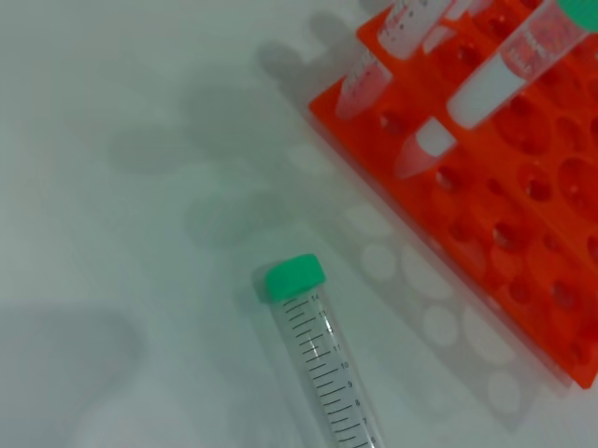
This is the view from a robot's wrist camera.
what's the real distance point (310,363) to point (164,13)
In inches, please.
6.1 in or so.
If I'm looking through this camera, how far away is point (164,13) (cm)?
Close to 23.9 cm.
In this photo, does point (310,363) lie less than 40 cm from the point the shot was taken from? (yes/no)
yes
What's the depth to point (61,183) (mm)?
194 mm or so.
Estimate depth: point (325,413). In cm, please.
Approximately 19.9 cm.
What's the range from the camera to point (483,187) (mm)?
That's 254 mm.
